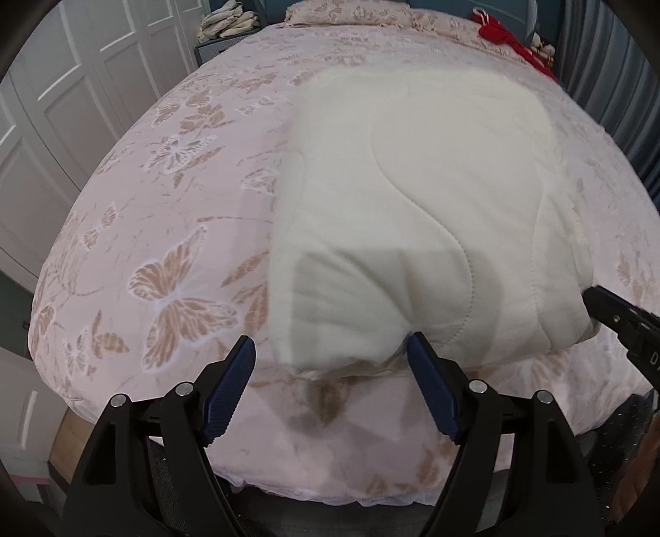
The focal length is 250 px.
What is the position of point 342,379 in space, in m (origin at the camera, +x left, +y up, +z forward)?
(-0.008, -0.076, 0.162)

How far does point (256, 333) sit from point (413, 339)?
0.390ft

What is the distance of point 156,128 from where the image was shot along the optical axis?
0.349 meters

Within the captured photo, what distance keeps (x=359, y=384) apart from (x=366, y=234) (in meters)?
0.109

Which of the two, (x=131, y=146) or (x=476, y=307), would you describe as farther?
(x=131, y=146)

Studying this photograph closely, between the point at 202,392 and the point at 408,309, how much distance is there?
90 millimetres

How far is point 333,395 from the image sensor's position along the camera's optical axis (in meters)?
0.158

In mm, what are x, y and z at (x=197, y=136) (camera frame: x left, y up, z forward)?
(205, 203, 316)

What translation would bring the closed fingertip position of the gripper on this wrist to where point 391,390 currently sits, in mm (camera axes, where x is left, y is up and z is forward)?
(-43, -49, 27)

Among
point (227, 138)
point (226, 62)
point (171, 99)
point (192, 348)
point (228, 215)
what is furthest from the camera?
point (226, 62)

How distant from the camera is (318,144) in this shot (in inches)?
5.21

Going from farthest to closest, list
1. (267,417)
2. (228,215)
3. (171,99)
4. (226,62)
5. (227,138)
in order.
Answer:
1. (226,62)
2. (171,99)
3. (227,138)
4. (228,215)
5. (267,417)

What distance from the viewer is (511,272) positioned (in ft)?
0.330

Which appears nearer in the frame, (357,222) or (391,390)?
(357,222)

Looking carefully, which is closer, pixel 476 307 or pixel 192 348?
pixel 476 307

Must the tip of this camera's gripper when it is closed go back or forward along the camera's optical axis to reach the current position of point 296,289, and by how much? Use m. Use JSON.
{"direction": "back", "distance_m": 0.023}

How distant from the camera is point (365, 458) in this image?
0.456 feet

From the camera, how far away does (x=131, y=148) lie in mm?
325

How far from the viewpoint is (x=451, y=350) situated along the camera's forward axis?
11.5cm

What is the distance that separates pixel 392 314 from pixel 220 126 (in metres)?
0.379

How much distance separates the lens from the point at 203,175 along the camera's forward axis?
0.268 m

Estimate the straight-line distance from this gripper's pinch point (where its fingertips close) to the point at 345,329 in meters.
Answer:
0.027

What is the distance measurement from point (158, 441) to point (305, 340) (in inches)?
7.07

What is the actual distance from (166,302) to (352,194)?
184 millimetres

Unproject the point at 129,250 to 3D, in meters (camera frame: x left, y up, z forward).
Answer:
(0.221, 0.019, 0.216)

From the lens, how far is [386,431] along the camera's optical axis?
0.146 metres

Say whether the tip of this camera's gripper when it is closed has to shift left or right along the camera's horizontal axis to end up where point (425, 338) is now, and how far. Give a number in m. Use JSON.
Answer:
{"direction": "right", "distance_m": 0.047}
